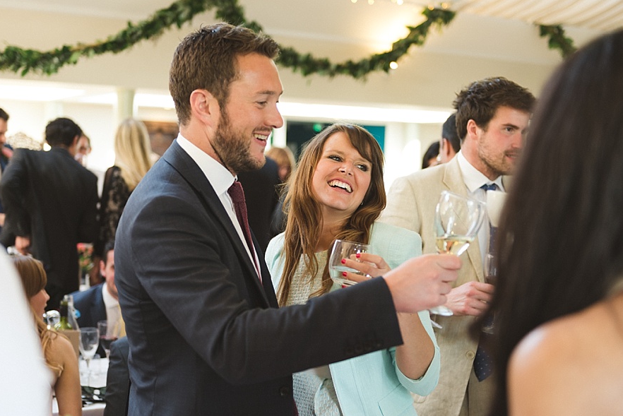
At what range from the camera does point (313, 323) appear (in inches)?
49.9

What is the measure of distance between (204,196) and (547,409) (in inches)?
36.1

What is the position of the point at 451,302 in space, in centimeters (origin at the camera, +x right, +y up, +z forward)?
(42, -28, 207)

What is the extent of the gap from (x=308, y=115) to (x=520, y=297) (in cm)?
1042

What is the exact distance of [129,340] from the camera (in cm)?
152

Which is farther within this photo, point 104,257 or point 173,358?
point 104,257

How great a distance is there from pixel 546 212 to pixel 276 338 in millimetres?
599

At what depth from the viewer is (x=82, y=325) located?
3505 mm

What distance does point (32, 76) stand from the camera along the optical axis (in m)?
6.47

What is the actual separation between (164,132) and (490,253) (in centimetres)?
1055

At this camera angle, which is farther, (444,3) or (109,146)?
(109,146)

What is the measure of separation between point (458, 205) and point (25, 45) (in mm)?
5880

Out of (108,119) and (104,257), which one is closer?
(104,257)

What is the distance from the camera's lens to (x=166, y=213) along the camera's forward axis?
1.38 meters

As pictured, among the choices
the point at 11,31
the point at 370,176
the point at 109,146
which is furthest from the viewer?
the point at 109,146

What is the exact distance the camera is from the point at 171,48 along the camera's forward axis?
22.2 feet

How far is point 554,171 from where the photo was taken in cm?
83

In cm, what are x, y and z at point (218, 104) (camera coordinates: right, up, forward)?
(-22, 24, 162)

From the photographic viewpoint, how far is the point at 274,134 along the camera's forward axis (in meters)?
11.4

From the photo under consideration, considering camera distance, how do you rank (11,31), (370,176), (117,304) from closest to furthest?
(370,176) → (117,304) → (11,31)

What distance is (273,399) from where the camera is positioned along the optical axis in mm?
1540

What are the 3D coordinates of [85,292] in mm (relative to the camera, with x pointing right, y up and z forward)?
(-1159, -435, 3536)

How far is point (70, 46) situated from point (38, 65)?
0.32 meters
